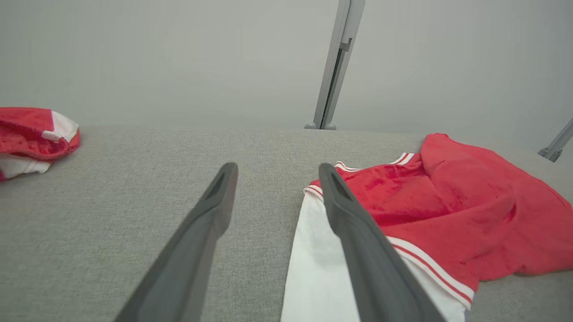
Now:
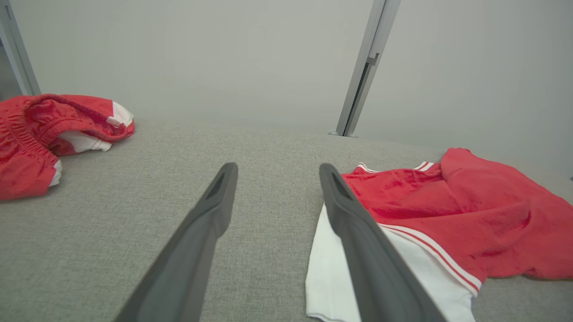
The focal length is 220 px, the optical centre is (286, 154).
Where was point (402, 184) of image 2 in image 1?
[383, 182]
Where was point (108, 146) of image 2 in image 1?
[46, 166]
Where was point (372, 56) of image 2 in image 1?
[345, 41]
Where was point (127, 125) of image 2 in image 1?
[69, 139]
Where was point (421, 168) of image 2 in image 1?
[402, 161]
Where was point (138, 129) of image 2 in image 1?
[84, 141]
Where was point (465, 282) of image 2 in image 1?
[457, 294]
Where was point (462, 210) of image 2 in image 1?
[448, 209]
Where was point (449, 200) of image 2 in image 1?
[435, 199]
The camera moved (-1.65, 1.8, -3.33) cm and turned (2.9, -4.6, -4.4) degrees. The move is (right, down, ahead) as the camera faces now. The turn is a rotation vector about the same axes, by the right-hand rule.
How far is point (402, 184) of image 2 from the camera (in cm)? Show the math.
Match in image 1: (383, 182)
Lens distortion: small
With the camera's turn undone = (383, 182) rotated by (-2.9, 4.6, 4.4) degrees = (403, 203)
Shift in y = 203 − 184 = 19 px
Pixels from centre = 203 − 154 = 49 px
Depth = (focal length × move down − pixels from centre × move ahead) ÷ shift = (220 × 1.8 − 49 × (-3.33)) ÷ 19 = (396 − (-163.17)) ÷ 19 = 559.17 ÷ 19 = 29.4 cm
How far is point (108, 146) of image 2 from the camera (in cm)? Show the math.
Match in image 1: (46, 166)
Lens distortion: too large to triangulate
Estimated depth ≈ 29.9 cm
